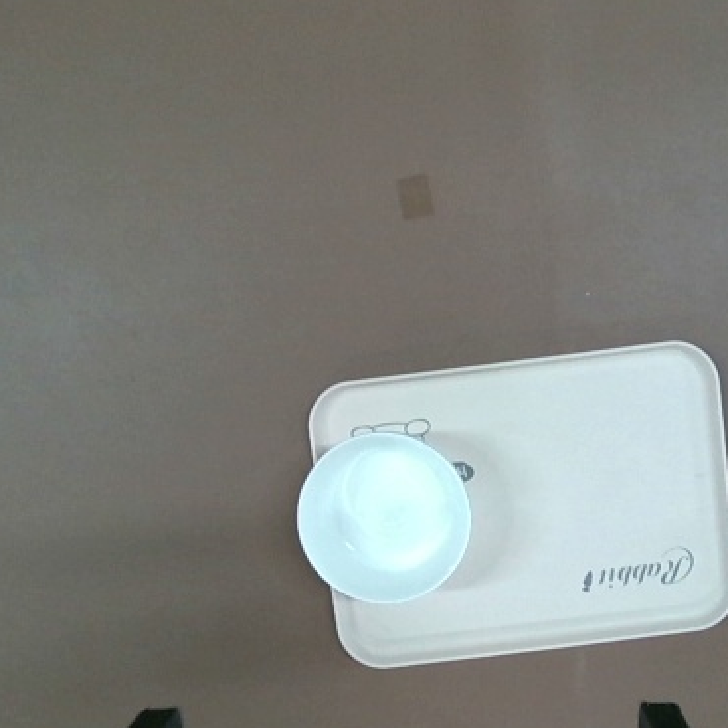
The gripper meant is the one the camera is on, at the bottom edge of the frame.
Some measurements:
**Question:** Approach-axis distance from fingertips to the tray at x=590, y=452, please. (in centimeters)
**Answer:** 41.5 centimeters

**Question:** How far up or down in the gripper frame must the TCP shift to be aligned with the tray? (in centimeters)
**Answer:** 0.9 centimeters up

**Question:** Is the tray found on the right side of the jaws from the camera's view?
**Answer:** yes

